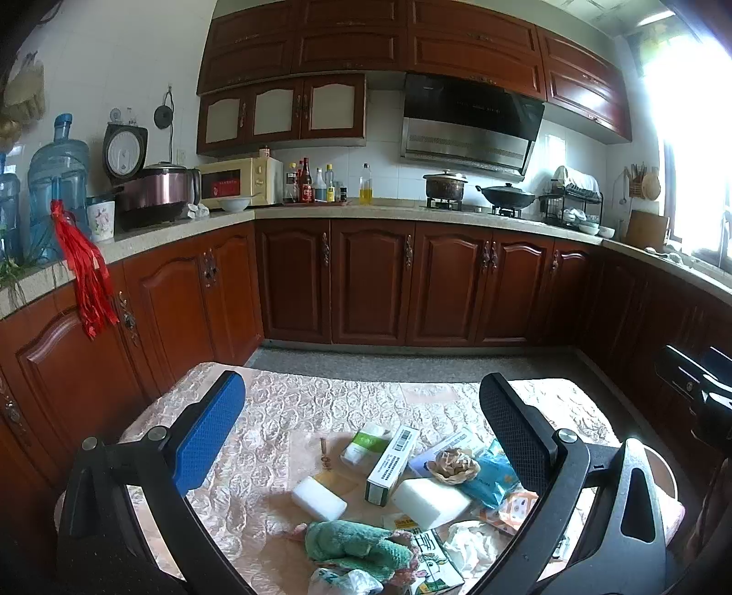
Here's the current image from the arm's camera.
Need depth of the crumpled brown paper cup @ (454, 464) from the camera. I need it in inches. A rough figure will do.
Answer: 11 inches
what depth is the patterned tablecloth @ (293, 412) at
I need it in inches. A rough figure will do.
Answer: 17 inches
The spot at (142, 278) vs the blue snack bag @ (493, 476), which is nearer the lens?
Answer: The blue snack bag @ (493, 476)
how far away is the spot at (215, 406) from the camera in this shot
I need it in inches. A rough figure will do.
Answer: 3 inches
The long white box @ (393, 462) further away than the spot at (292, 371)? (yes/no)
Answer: No
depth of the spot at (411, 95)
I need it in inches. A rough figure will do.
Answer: 52 inches
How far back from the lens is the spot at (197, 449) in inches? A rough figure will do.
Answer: 3 inches
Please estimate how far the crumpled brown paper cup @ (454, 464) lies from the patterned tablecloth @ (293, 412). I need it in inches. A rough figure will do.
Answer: 10 inches
